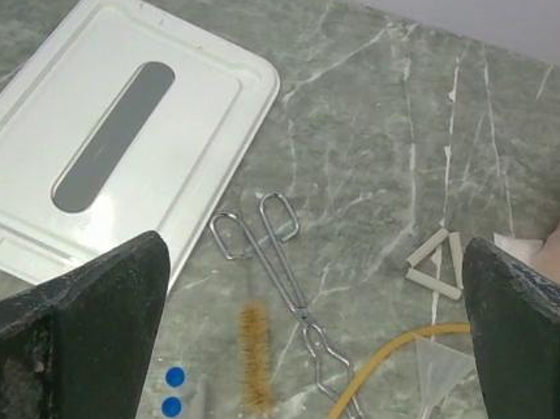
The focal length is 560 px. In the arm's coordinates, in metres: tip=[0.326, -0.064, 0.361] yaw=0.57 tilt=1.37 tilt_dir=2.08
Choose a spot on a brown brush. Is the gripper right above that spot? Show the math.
Brown brush: at (252, 315)
Spot straight below the gripper: (218, 393)
Gap right in the image ≈ 0.022 m
Gap up in the image ≈ 0.063 m
Image right, in the arm's axes = (cos(yaw), sin(yaw)) = (cos(0.57), sin(0.57)) = (0.842, 0.540)
Image up, in the arm's axes = (-sin(yaw), cos(yaw)) = (-0.540, 0.842)
Move = gap right × image right + gap up × image up = 0.022 × (0.842, 0.540) + 0.063 × (-0.540, 0.842) = (-0.015, 0.065) m
Target = tip + move = (0.326, -0.064) + (-0.015, 0.065) = (0.311, 0.001) m
Length of the move = √((-0.015)² + 0.065²) = 0.067 m
Lined up (within 0.02 m)? 0.067 ≥ 0.02, so no
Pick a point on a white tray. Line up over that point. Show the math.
White tray: at (95, 159)
Spot straight below the gripper: (218, 393)
Gap right in the image ≈ -0.127 m
Gap up in the image ≈ 0.187 m
Image right, in the arm's axes = (cos(yaw), sin(yaw)) = (cos(0.57), sin(0.57)) = (0.842, 0.540)
Image up, in the arm's axes = (-sin(yaw), cos(yaw)) = (-0.540, 0.842)
Move = gap right × image right + gap up × image up = -0.127 × (0.842, 0.540) + 0.187 × (-0.540, 0.842) = (-0.208, 0.089) m
Target = tip + move = (0.326, -0.064) + (-0.208, 0.089) = (0.118, 0.025) m
Length of the move = √((-0.208)² + 0.089²) = 0.226 m
Lined up before moving (within 0.02 m)? 0.226 ≥ 0.02, so no
